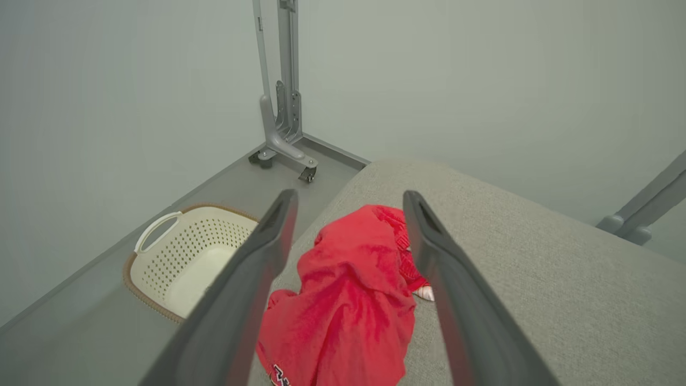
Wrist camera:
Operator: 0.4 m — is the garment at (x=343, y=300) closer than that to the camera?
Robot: Yes
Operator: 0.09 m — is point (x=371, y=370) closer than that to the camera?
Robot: No
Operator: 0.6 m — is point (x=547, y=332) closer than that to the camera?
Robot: Yes
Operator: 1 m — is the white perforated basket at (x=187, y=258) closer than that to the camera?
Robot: Yes
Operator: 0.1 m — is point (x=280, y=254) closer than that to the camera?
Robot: Yes
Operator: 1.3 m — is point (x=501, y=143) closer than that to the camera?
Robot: Yes
